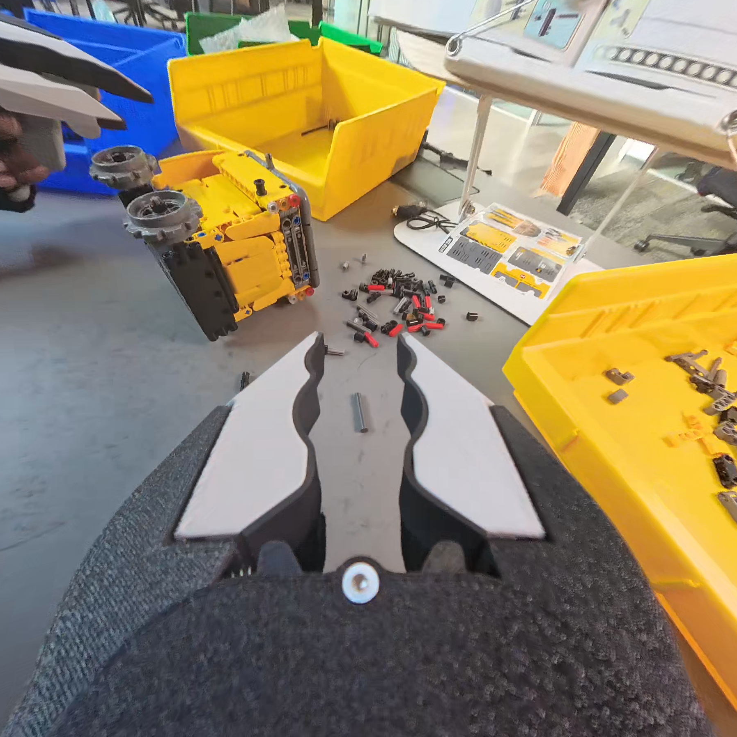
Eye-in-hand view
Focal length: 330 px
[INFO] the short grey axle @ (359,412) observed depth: 230 mm
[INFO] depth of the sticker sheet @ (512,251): 369 mm
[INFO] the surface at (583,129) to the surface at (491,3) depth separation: 1748 mm
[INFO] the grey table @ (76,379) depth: 223 mm
